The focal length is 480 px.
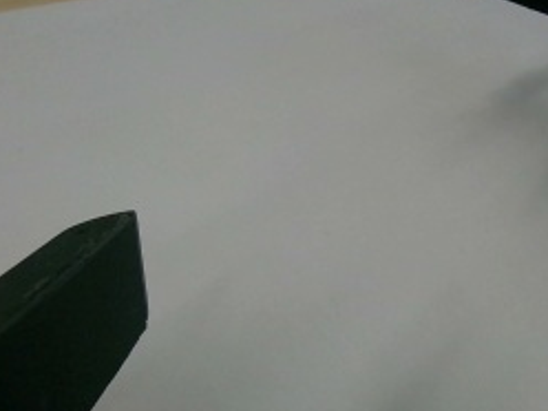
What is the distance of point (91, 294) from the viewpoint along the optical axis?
0.074 metres

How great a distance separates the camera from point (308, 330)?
7.97 inches

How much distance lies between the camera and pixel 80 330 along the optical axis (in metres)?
0.072

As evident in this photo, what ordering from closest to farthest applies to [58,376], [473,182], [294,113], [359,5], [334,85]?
[58,376]
[473,182]
[294,113]
[334,85]
[359,5]

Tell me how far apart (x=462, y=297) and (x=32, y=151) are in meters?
0.240

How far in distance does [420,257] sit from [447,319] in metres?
0.037

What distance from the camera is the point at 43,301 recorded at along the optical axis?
65 millimetres

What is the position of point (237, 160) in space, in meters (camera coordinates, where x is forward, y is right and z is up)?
(0.285, -0.020, 0.027)

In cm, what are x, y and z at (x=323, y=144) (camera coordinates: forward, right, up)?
(30.2, 3.2, 3.9)

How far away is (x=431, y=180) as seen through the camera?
0.282m

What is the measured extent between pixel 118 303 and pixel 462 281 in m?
0.187

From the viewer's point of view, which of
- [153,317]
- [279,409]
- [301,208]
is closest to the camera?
[279,409]

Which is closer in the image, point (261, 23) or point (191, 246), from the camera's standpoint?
point (191, 246)

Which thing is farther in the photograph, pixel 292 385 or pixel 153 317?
pixel 153 317

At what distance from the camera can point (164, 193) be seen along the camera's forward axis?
26.0cm

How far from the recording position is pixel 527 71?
402 mm

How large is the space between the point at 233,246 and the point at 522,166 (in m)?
0.199

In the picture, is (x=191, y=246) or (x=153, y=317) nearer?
(x=153, y=317)

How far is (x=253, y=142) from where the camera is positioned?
0.298 m

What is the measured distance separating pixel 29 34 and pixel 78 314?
1.227ft

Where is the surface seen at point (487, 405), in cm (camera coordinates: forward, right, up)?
(18.0, 8.4, -7.9)

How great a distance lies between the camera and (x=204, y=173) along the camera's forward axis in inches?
10.79

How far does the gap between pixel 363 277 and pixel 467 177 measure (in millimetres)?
111
